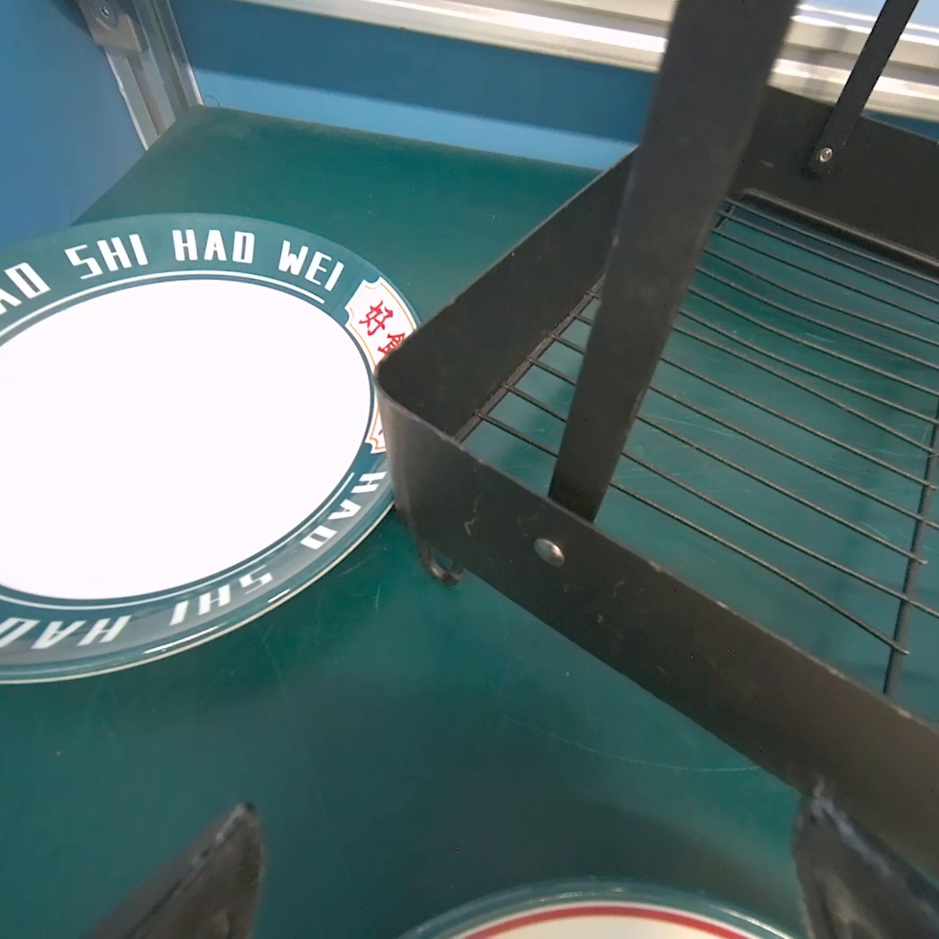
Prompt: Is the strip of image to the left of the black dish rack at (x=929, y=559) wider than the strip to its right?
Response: yes

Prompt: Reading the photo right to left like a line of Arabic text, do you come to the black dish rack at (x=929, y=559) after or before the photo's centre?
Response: before

